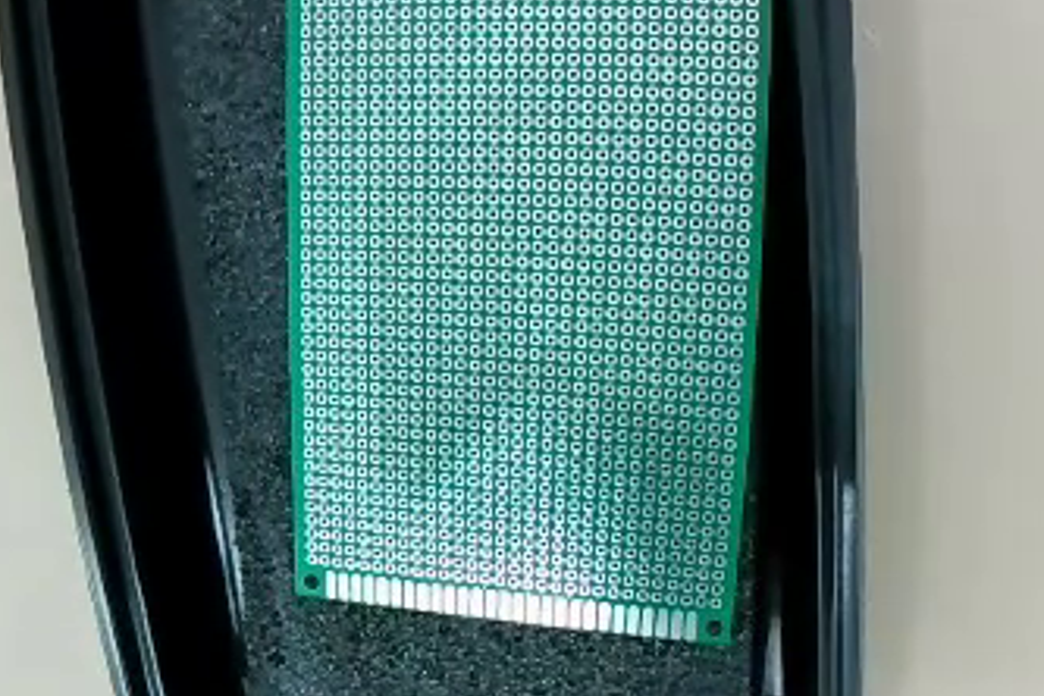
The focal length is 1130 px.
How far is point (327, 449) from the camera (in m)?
0.20
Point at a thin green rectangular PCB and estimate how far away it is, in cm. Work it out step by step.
Location: (528, 98)
Opposite edges: (294, 271), (758, 282)
Span in the image = √((758 − 294)² + (282 − 271)²) = 464 px
Physical span ≈ 7.9 cm
Depth = focal length × physical span ÷ span in the image = 1130 × 7.9 ÷ 464 = 19.2 cm
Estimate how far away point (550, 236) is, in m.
0.18
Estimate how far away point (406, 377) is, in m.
0.20
